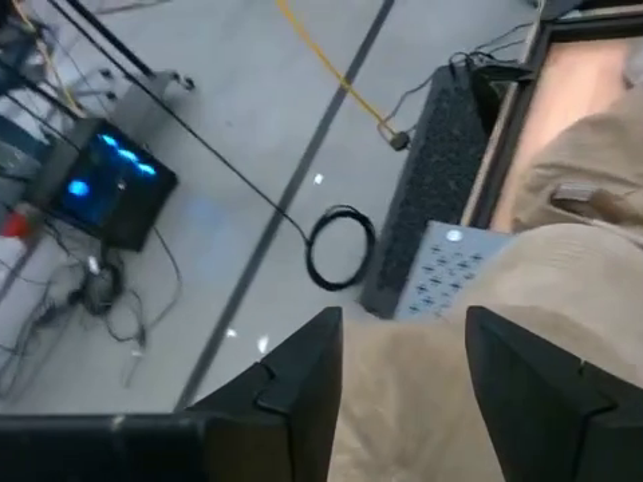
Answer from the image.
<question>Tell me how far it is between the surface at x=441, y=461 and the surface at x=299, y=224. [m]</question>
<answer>about 1.652 m</answer>
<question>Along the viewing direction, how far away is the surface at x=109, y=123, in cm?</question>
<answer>about 213.8 cm</answer>
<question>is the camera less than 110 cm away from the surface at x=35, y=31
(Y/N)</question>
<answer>N</answer>
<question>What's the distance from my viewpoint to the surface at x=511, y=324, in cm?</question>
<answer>about 8.9 cm</answer>
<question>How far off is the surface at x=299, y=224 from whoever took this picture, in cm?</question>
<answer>about 179.1 cm</answer>
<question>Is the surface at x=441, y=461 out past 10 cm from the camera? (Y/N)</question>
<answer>Y</answer>
